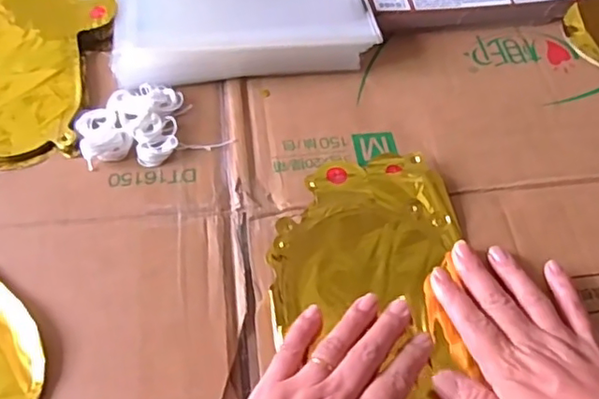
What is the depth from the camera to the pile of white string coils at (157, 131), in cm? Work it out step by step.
Opposite edges: (74, 124), (232, 142)
True size across the line of sight: about 12.3 cm
Apparent size = sqrt((232 - 74)^2 + (142 - 124)^2) = 159 px
Focal length: about 600 px
Depth = focal length * true size / apparent size = 600 * 12.3 / 159 = 46.4 cm
